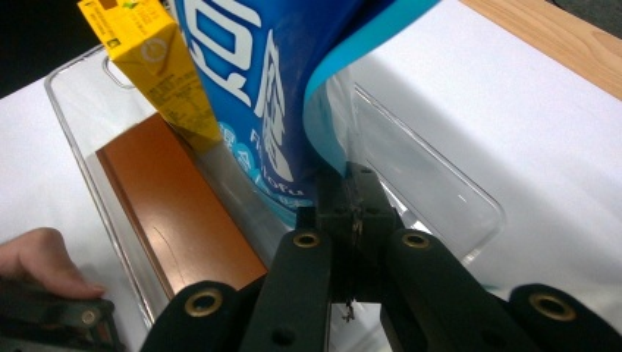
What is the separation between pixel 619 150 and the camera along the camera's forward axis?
0.223m

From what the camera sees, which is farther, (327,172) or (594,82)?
(594,82)

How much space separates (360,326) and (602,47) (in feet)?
1.064

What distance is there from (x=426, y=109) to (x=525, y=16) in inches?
6.55

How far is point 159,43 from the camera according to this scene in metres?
0.175

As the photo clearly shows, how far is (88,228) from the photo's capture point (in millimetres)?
250

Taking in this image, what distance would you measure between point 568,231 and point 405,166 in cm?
11.0

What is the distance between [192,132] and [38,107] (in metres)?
0.205

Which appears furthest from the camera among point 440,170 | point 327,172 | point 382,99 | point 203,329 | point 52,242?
point 382,99

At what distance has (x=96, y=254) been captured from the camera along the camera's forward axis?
0.786 ft

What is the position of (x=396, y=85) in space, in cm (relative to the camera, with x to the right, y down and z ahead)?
(7.4, -7.7, 27.4)

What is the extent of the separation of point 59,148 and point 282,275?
32.4 cm

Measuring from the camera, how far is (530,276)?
197 millimetres

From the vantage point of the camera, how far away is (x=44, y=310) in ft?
0.453

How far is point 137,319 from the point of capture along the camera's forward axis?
21.5cm

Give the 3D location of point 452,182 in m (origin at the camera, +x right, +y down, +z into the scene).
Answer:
(0.102, 0.005, 0.230)

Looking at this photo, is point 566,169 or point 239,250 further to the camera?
point 566,169

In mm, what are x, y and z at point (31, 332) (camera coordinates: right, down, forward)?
(-130, 73, 148)

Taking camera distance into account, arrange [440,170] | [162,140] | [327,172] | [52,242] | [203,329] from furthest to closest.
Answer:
[440,170] > [162,140] > [52,242] > [327,172] > [203,329]

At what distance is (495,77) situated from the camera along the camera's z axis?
0.866 feet

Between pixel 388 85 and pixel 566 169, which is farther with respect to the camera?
pixel 388 85

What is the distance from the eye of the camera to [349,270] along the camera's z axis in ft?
0.266

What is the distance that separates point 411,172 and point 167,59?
0.179 metres
